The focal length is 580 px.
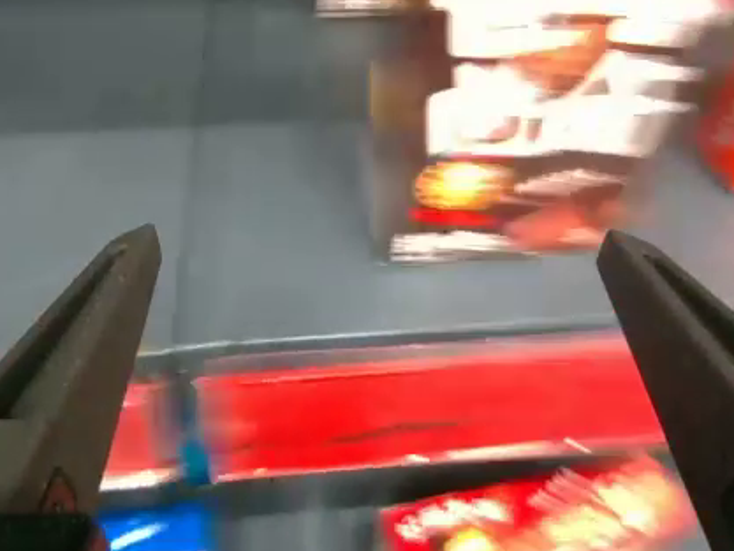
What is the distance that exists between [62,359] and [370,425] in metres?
0.129

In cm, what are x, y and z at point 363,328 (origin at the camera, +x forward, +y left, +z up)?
(20.0, 0.1, -1.8)

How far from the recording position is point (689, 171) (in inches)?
10.32

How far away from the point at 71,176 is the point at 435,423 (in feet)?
0.618

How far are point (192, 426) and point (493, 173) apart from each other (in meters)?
0.137

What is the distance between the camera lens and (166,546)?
400mm

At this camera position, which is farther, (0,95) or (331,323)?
(0,95)

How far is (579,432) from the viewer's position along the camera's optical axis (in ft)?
0.678

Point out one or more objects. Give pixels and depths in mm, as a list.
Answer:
- brown snack box [539, 106]: 175 mm

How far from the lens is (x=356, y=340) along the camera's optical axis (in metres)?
0.197

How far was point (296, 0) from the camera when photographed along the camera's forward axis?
14.41 inches

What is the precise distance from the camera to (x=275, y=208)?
9.40 inches

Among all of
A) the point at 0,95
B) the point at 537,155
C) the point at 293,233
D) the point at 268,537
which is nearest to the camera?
the point at 537,155

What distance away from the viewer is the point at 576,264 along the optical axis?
222mm

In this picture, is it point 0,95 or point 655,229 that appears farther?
point 0,95

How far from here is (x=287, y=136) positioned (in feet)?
0.894

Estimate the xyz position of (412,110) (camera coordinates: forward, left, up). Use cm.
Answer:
(17.0, -1.3, 4.9)

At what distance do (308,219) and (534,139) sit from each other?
95 mm
